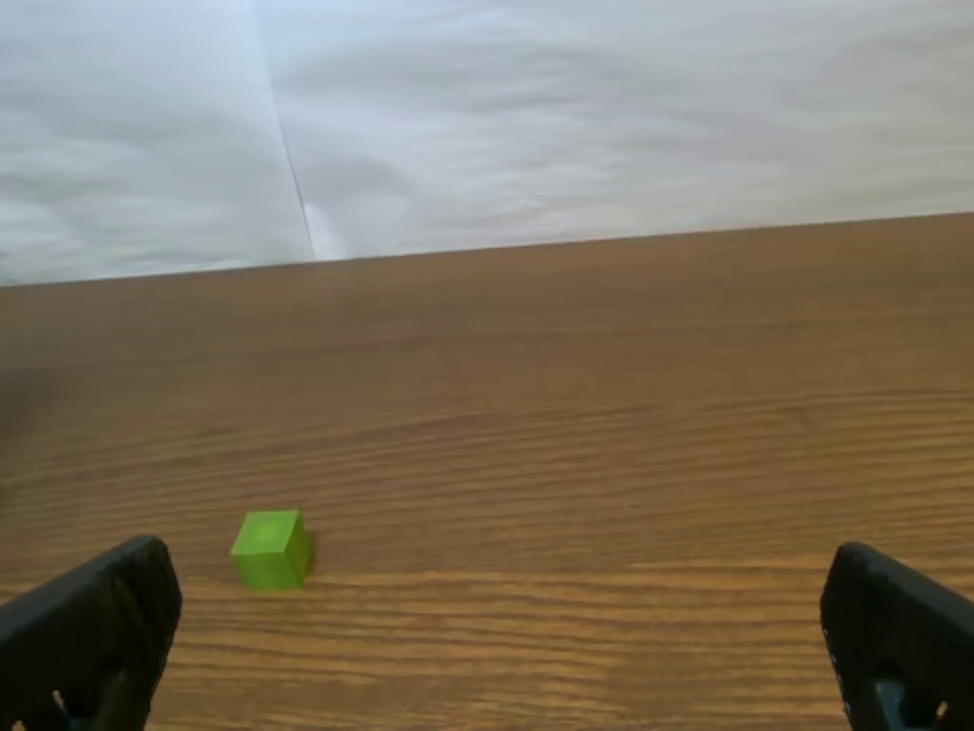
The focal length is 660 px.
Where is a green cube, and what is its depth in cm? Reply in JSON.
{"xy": [270, 551], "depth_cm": 30.3}
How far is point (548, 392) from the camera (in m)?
0.43
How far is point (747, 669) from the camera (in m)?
0.26
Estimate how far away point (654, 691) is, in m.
0.26
